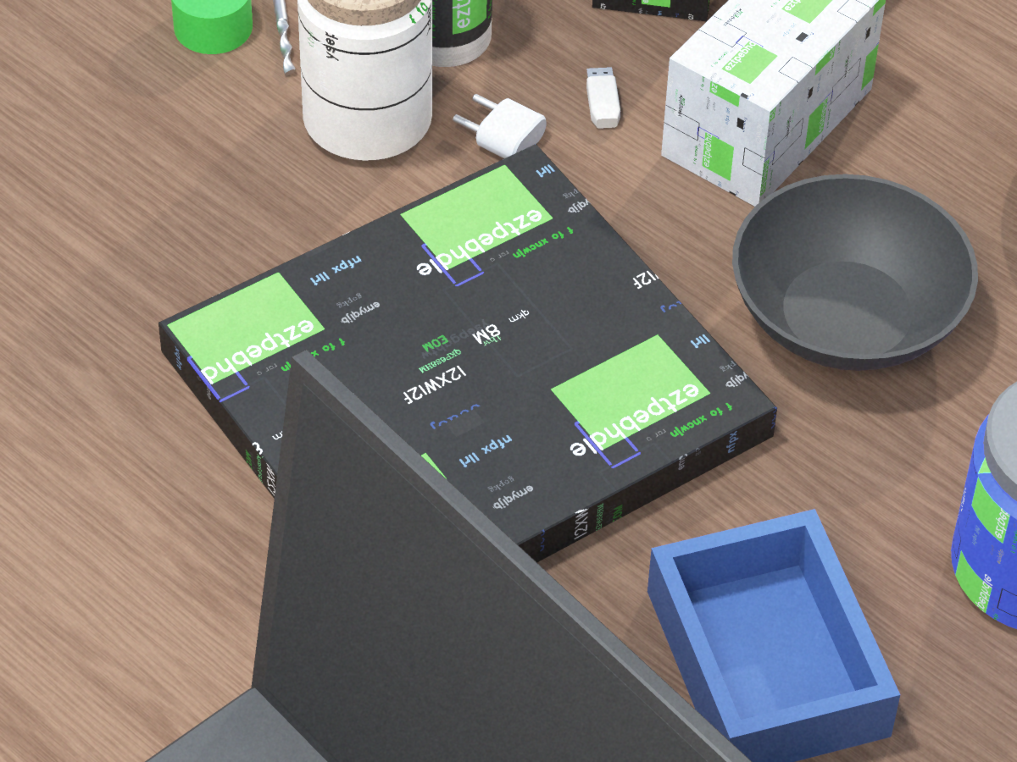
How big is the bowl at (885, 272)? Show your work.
Physical size ≈ 12.4 cm
Edge pixels: (734, 272), (977, 272)
Apparent size = 977 - 734 = 243 px
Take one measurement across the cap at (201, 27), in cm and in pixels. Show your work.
Physical size ≈ 4.3 cm
Edge pixels: (174, 27), (252, 27)
Apparent size = 252 - 174 = 78 px
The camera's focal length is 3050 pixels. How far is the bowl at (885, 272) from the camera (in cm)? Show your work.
Distance = focal length * physical size / apparent size = 3050 * 12.4 / 243 = 155.6 cm
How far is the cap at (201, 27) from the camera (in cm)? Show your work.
Distance = focal length * physical size / apparent size = 3050 * 4.3 / 78 = 168.1 cm
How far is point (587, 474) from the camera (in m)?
1.49
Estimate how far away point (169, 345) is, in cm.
154.9
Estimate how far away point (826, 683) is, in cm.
144.4
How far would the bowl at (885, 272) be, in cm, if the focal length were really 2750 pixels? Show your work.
Distance = focal length * physical size / apparent size = 2750 * 12.4 / 243 = 140.3 cm
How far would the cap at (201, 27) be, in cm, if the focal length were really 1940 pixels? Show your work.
Distance = focal length * physical size / apparent size = 1940 * 4.3 / 78 = 106.9 cm
